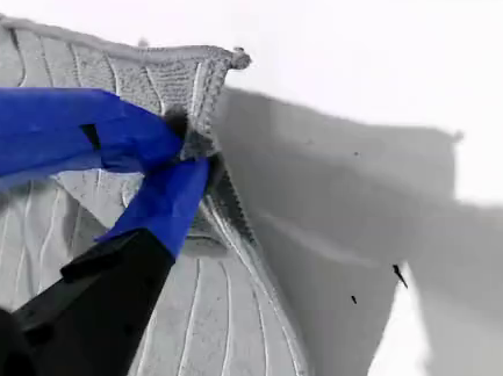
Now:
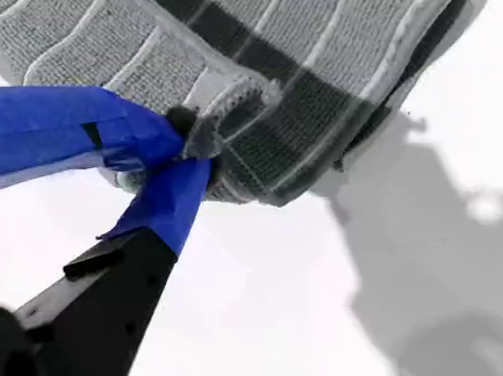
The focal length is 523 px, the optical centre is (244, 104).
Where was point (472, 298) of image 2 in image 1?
out of view
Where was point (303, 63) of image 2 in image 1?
out of view
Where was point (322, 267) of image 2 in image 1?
out of view
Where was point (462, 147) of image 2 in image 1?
out of view
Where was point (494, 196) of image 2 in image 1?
out of view
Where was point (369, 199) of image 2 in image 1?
out of view
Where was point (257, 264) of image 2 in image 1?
out of view
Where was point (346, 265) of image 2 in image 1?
out of view
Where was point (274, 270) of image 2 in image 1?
out of view
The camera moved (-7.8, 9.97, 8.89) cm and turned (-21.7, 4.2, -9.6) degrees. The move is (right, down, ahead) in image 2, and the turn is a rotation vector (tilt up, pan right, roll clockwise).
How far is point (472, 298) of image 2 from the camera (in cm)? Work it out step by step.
Same point in image 1: out of view, so can't triangulate
Estimated depth ≈ 18.3 cm
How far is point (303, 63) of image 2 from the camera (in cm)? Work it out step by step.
Same point in image 1: out of view, so can't triangulate
Estimated depth ≈ 17.8 cm
